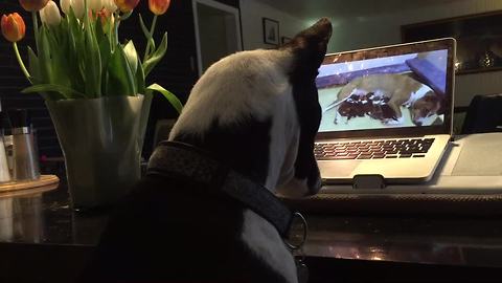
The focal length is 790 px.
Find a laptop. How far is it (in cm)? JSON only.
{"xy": [386, 112], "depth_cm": 153.3}
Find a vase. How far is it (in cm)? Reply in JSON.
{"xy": [100, 146], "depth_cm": 137.6}
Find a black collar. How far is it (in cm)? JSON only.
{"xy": [219, 180], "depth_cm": 105.2}
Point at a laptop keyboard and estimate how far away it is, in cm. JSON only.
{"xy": [373, 149], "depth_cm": 141.4}
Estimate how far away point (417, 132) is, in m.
1.505
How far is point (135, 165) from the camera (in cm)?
142.4
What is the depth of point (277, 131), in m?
1.129
